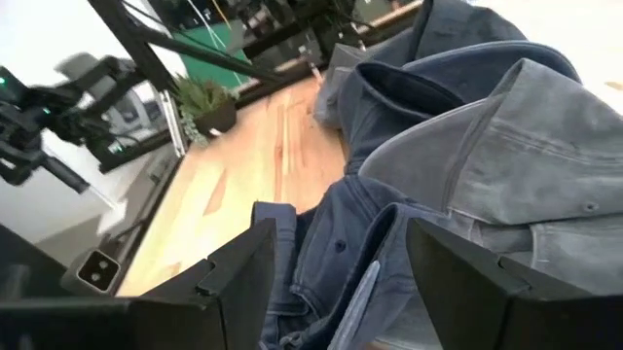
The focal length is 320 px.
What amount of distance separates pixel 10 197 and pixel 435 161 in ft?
11.691

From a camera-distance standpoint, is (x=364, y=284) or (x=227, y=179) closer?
(x=364, y=284)

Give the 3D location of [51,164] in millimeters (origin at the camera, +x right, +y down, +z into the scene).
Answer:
(-553, -23, 645)

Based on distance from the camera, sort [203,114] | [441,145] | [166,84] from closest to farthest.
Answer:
[441,145]
[203,114]
[166,84]

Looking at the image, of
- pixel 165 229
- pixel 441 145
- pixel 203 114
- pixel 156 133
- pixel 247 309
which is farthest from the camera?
pixel 156 133

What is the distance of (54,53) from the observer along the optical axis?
252.2 cm

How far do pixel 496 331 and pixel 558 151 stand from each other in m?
0.199

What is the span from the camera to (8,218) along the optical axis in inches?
102.86

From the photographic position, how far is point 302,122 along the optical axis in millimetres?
535

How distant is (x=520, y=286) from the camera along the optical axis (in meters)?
0.061

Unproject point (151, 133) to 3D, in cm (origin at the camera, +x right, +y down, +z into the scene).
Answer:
(-42.2, -10.7, 79.4)

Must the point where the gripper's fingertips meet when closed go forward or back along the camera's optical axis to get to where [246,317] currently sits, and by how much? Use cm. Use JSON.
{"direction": "back", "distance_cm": 3.5}

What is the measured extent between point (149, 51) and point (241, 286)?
72.3 centimetres

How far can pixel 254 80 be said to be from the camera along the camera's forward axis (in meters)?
0.755

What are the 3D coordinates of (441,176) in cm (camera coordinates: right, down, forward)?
(9.4, 0.1, 24.0)

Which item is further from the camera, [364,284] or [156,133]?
[156,133]

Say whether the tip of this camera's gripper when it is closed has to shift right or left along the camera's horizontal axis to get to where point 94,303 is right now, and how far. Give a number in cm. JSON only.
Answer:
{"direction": "left", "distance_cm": 3.5}

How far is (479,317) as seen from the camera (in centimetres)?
6.8

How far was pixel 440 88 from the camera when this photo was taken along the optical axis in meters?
0.289

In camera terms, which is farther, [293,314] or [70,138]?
[70,138]

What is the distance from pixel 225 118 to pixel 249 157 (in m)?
0.164

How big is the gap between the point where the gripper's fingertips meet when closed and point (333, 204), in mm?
147

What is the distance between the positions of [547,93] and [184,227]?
0.432 metres

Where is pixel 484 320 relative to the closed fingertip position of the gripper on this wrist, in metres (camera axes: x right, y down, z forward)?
(0.025, 0.012, -0.043)

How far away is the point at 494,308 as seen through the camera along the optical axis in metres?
0.063

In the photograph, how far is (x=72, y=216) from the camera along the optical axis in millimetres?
2862

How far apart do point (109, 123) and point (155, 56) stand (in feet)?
0.827
